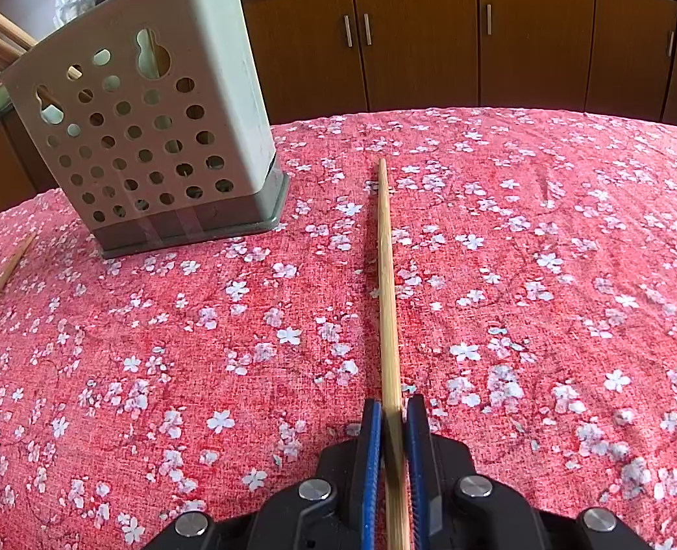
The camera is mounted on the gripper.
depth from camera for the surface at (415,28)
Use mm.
1094mm
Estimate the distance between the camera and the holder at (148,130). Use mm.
176mm
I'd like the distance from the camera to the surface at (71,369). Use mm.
174mm
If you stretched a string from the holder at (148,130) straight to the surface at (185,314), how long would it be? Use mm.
94mm
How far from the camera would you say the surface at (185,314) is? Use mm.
185mm
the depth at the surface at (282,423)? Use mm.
136mm
